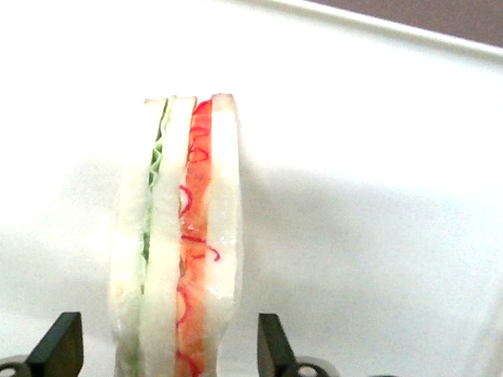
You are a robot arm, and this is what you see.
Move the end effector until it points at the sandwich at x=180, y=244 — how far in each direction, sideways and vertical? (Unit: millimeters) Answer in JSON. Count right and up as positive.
{"right_mm": 4, "up_mm": 36}

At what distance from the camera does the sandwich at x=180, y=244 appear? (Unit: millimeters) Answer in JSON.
{"answer_mm": 153}

